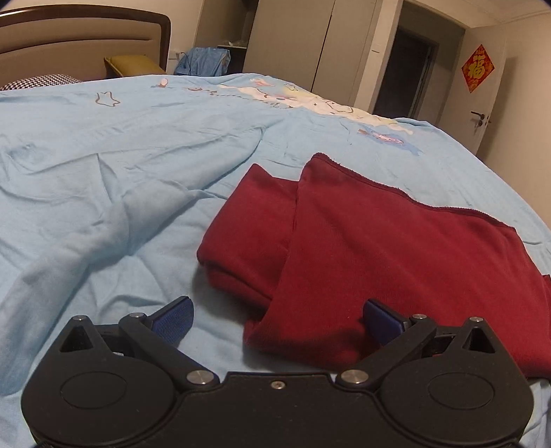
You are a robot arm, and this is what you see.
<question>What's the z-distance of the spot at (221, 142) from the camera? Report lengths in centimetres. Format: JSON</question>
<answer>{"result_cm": 36}</answer>
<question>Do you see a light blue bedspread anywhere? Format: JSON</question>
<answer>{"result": true}</answer>
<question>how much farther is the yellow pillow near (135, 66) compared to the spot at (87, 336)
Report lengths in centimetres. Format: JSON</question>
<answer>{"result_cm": 123}</answer>
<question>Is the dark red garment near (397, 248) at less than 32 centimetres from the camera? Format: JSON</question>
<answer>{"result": true}</answer>
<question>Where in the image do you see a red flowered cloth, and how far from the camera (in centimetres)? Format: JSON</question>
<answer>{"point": null, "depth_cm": null}</answer>
